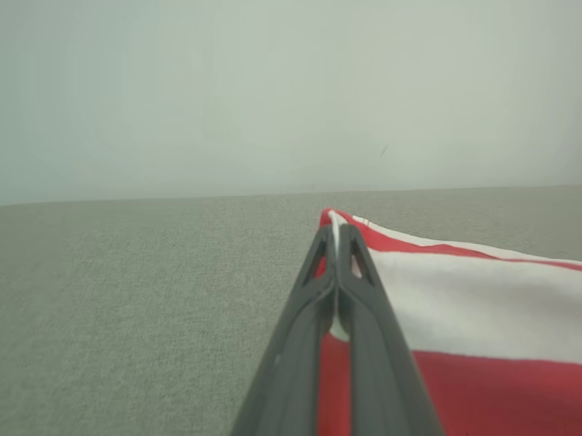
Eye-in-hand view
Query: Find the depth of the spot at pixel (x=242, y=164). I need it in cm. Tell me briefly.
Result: The camera is separated from the spot at pixel (x=242, y=164) by 55.6 centimeters.
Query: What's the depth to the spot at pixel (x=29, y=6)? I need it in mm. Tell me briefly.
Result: The spot at pixel (x=29, y=6) lies at roughly 432 millimeters from the camera.
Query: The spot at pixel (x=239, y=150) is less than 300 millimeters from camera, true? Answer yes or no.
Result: No
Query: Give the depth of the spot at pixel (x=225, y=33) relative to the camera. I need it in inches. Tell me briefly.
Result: The estimated depth of the spot at pixel (x=225, y=33) from the camera is 18.4 inches.
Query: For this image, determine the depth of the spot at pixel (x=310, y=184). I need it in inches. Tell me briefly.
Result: The camera is separated from the spot at pixel (x=310, y=184) by 22.9 inches.
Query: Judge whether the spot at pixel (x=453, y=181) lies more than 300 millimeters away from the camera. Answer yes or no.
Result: Yes
